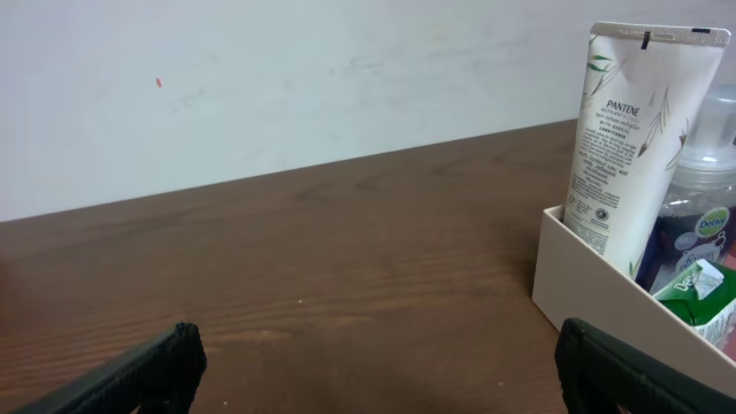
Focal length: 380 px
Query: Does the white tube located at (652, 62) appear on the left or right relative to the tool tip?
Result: right
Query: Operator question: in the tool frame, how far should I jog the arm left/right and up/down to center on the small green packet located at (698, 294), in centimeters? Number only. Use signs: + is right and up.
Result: +18.7, -6.6
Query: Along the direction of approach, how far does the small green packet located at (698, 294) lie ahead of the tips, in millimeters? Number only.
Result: 99
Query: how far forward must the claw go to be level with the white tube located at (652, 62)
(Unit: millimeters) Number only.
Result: 131
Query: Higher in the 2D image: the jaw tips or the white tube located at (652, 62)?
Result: the white tube located at (652, 62)
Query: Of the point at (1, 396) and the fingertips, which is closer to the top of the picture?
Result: the fingertips
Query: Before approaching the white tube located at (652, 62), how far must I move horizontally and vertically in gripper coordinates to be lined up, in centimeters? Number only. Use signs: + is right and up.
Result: +14.2, +5.6
